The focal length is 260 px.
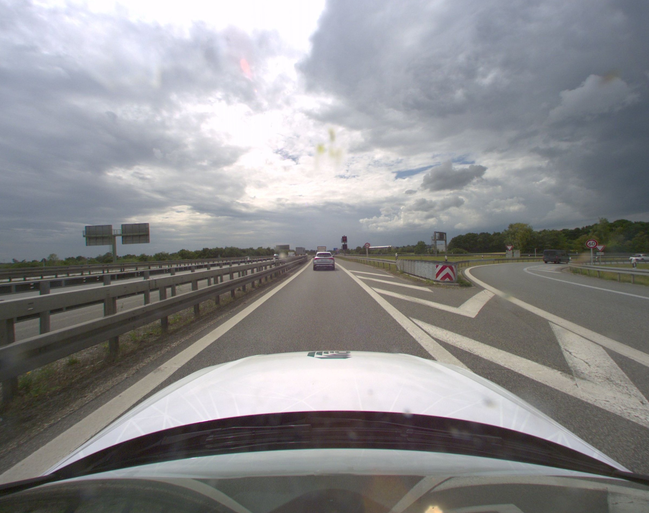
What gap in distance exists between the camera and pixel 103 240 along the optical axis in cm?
5670

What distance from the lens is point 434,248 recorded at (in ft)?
257

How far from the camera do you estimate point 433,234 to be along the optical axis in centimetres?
7811

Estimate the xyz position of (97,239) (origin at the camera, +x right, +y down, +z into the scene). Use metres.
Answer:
(-48.69, -3.57, 56.71)

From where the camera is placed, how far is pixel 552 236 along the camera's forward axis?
73956 millimetres

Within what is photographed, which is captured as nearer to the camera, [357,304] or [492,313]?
[492,313]

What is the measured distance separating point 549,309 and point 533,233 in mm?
90278

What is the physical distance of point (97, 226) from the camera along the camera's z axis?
5667 centimetres

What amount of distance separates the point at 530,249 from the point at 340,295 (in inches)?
3516

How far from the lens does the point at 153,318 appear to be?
4.60 metres

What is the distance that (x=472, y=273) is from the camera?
791 inches

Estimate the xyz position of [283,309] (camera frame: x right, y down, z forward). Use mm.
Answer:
(-1126, 1430, 7238)

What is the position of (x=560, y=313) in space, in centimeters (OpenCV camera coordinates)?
(574, 137, 639)

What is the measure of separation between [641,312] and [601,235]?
9838 centimetres

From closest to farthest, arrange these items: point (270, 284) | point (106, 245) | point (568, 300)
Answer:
point (568, 300) < point (270, 284) < point (106, 245)

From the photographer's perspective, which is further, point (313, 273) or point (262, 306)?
point (313, 273)

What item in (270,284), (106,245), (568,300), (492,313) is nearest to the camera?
(492,313)

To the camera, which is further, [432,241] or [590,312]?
[432,241]

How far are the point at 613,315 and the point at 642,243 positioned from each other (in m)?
101

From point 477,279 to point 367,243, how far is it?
22789mm

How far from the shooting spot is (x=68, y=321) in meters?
6.57

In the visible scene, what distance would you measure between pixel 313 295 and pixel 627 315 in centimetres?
842

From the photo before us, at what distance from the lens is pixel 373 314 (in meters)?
6.44
